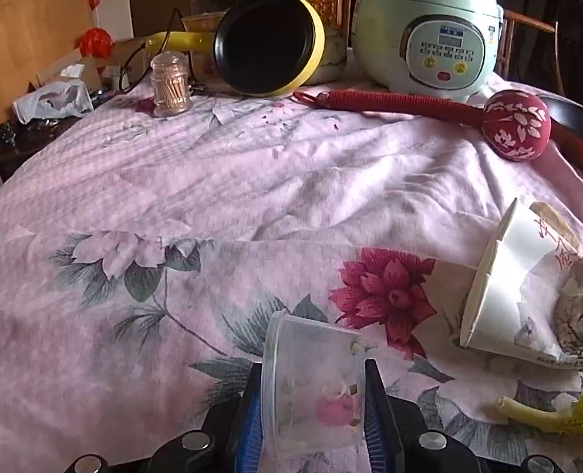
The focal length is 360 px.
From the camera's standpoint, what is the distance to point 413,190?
0.854ft

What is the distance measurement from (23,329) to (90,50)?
2168 millimetres

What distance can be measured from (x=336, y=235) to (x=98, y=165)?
0.241 meters

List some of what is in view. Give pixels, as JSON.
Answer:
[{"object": "clear plastic cup", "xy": [309, 381]}]

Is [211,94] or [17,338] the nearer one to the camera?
[17,338]

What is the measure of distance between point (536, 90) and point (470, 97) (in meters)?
0.248

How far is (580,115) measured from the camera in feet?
1.435

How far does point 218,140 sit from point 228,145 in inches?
0.64

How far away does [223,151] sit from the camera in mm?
318

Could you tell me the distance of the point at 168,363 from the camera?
15.7 cm

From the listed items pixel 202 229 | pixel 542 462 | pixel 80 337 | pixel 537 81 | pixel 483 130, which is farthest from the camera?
pixel 537 81

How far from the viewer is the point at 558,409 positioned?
125mm

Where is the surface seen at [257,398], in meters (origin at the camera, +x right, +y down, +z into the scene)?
(-0.010, 0.044, 0.092)

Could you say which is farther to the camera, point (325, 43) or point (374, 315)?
point (325, 43)

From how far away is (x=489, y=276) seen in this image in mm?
152

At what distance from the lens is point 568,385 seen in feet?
0.439

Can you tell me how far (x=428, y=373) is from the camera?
0.151 m

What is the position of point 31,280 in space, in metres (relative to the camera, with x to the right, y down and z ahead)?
(-0.171, 0.022, 0.191)
